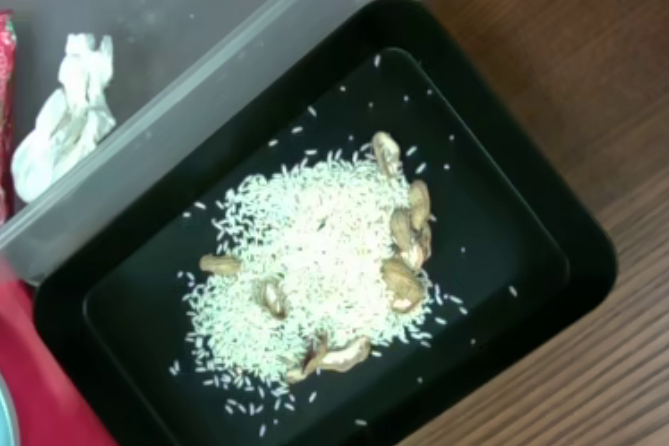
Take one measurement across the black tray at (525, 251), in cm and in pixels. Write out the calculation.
Real size ≈ 27.1 cm
Edges: (119, 442), (516, 127)
Size in the image = √((516 − 119)² + (442 − 127)²) = 507 px
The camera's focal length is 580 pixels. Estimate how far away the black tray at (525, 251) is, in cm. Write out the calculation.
Distance = focal length × real size ÷ size in the image = 580 × 27.1 ÷ 507 = 31.0 cm
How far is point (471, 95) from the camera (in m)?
0.29
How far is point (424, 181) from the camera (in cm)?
32.1
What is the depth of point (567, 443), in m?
0.32
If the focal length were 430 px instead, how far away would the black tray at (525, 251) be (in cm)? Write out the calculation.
Distance = focal length × real size ÷ size in the image = 430 × 27.1 ÷ 507 = 23.0 cm
